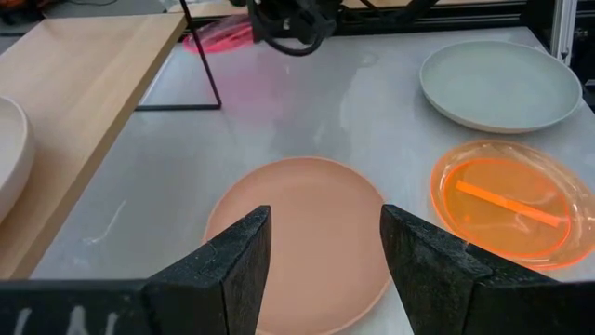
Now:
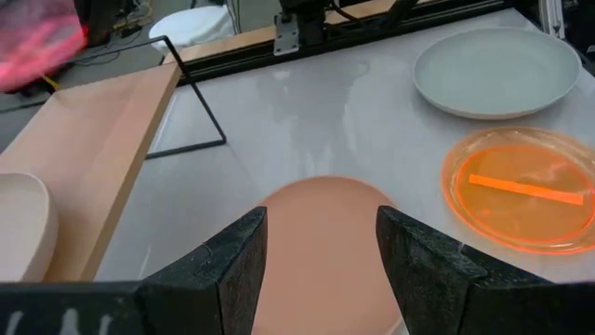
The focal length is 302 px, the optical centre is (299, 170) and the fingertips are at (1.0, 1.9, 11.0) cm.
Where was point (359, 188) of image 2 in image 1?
[349, 176]
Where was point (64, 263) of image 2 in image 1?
[31, 208]
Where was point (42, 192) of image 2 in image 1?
[21, 121]
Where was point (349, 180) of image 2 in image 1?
[340, 167]
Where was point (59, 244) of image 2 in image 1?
[30, 184]
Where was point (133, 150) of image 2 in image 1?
[124, 97]
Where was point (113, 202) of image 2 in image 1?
[96, 148]
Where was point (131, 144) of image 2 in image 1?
[123, 90]
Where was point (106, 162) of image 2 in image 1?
[93, 104]
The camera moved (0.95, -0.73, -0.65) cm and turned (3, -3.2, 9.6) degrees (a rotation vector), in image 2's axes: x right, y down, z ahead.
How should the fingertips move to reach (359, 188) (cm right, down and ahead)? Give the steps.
In image 1: (349, 176)
Lens distortion: small
Without the rotation = (349, 176) rotated by (-3, 3.2, -9.6) degrees = (368, 182)
Disparity in x = 368 − 359 = 9 px, too small to triangulate
Depth ≈ 35.7 cm
Right of the camera = (x − centre x) × depth / focal length = (359 − 299) × 35.7 / 302 = 7.1 cm
Down from the camera = (y − centre y) × depth / focal length = (188 − 170) × 35.7 / 302 = 2.1 cm
From the fingertips = (right, down, depth) − fingertips = (7.1, 2.1, 35.7) − (1.0, 1.9, 11.0) = (6.1, 0.2, 24.7) cm
Between the fingers? no
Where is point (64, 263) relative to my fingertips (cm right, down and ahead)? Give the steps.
In image 1: (31, 208)
Lens distortion: small
Without the rotation = (31, 208) rotated by (-3, 3.2, -9.6) degrees = (68, 263)
Disparity in x = 68 − 64 = 4 px, too small to triangulate
Depth ≈ 22.4 cm
Right of the camera ≈ -17.7 cm
Down from the camera ≈ 7.0 cm
From the fingertips = (right, down, depth) − fingertips = (-17.7, 7.0, 22.4) − (1.0, 1.9, 11.0) = (-18.7, 5.1, 11.4) cm
Between the fingers? no
